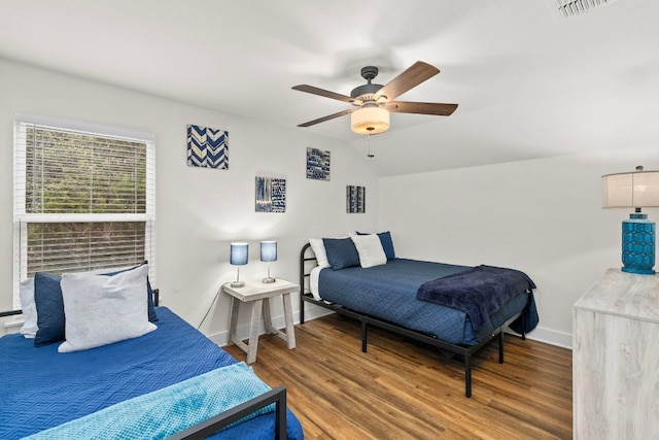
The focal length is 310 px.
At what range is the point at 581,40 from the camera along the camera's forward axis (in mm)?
1835

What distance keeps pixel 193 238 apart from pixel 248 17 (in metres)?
2.06

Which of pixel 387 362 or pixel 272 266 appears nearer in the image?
pixel 387 362

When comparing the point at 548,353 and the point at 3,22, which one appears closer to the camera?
the point at 3,22

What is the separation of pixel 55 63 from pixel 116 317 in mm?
1859

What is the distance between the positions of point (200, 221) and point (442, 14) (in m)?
2.60

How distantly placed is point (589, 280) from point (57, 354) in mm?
4305

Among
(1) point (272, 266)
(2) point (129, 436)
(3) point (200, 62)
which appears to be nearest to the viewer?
(2) point (129, 436)

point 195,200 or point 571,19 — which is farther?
point 195,200

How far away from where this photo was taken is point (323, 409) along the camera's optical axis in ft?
7.16

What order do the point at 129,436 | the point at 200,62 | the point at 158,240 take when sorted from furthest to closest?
the point at 158,240 → the point at 200,62 → the point at 129,436

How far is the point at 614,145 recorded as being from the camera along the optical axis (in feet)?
9.53

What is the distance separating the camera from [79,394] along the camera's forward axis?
1.28 m

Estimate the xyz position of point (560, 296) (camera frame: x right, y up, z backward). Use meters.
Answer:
(2.43, -0.80, -3.26)

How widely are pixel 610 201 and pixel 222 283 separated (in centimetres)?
345

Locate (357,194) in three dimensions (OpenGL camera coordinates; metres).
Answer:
(0.42, 0.38, -4.61)

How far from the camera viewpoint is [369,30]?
1.78 m

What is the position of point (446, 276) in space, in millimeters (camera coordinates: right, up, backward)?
(1207, -585, -3211)

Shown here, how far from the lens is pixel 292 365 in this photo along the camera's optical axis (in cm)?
281

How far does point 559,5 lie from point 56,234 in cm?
352

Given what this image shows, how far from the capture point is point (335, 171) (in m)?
4.27

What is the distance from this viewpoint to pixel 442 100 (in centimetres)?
278

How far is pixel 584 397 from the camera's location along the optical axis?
1551 mm
